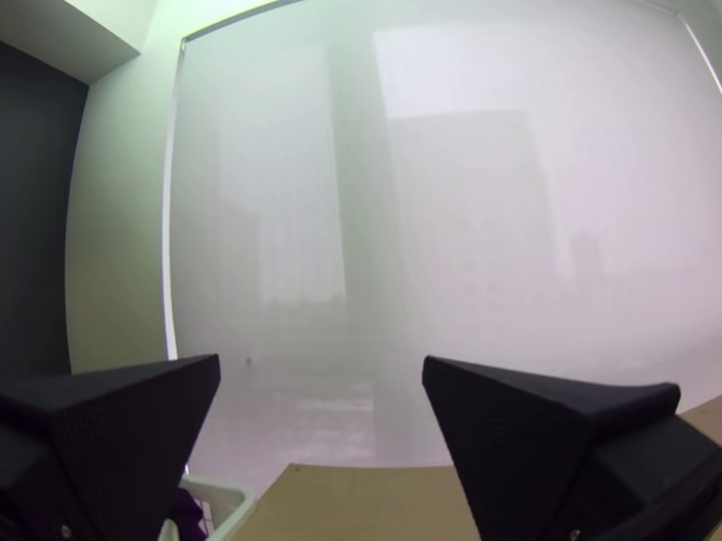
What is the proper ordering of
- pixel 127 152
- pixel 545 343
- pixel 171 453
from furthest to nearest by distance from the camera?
1. pixel 127 152
2. pixel 545 343
3. pixel 171 453

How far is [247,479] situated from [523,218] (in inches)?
35.27

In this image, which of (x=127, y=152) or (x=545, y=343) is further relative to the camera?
(x=127, y=152)

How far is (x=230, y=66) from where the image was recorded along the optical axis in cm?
84.0

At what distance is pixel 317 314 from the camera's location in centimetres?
73.3

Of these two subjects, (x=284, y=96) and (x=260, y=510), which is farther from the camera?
(x=284, y=96)

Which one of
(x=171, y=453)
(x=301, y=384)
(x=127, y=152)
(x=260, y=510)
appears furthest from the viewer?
(x=127, y=152)

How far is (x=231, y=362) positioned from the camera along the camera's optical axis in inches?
29.86

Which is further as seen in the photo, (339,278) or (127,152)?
(127,152)

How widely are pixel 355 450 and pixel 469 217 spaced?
21.92 inches

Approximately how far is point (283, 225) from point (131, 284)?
1.705ft

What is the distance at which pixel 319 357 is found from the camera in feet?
2.38

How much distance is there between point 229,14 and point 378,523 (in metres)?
1.39

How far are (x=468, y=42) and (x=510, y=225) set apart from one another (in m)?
0.49

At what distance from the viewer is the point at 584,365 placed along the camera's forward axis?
626 mm

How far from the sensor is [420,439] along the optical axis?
0.67 m

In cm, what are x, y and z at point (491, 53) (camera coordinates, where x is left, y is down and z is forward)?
(-35.1, -54.9, 71.3)

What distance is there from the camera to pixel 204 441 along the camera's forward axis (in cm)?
75.7

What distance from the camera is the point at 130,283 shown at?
855mm

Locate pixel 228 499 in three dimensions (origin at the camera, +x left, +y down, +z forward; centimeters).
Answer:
(20.9, 38.2, 45.1)

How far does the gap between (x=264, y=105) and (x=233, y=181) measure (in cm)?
22.1

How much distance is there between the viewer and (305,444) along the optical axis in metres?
0.71

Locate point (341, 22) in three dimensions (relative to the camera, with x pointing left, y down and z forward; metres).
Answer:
(0.032, -0.697, 0.790)
